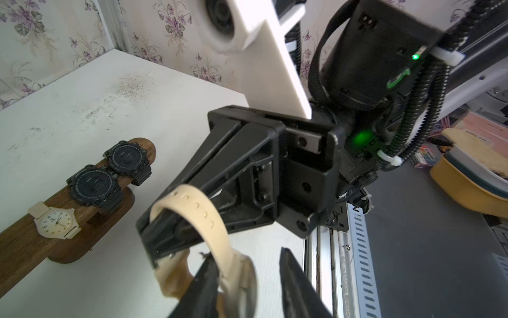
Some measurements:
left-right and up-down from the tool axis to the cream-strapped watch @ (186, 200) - left by 2.9 cm, up by 3.6 cm
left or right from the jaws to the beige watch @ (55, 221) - left
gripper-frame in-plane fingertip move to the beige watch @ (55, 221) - left by 23.9 cm, down by 7.6 cm
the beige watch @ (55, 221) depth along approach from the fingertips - 9.8 cm
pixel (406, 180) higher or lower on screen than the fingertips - higher
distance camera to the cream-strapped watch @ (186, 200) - 7.9 cm
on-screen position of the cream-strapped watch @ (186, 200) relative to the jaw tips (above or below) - above
